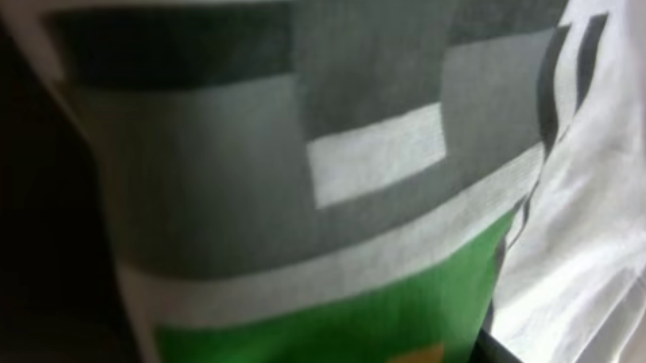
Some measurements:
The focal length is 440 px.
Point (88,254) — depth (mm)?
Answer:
approximately 70 millimetres
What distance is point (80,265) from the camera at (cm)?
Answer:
approximately 7 centimetres
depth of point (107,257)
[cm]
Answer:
approximately 7 centimetres
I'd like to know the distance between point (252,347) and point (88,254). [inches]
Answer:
approximately 1 inch
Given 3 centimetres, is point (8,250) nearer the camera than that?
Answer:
no
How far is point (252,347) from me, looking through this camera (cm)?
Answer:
approximately 7 centimetres
